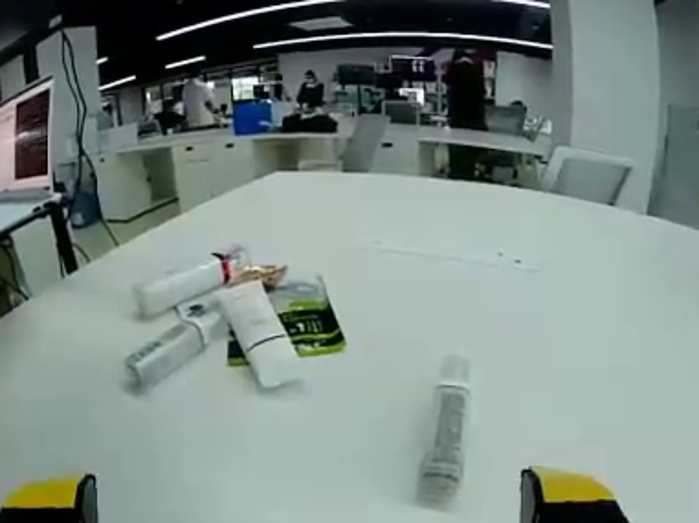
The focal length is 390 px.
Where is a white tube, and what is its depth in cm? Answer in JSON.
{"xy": [261, 333], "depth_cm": 36.1}
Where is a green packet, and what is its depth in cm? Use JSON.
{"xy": [301, 303], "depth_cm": 45.5}
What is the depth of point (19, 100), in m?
0.569
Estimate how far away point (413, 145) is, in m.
2.217
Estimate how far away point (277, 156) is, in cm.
285.8
